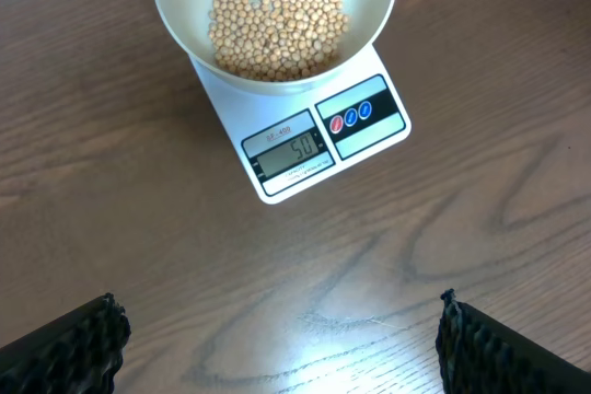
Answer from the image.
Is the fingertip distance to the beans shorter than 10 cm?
nope
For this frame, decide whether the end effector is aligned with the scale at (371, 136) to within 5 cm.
nope
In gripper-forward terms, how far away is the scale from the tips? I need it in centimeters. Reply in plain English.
The along-axis distance from the fingertips to the scale works out to 23.8 cm.
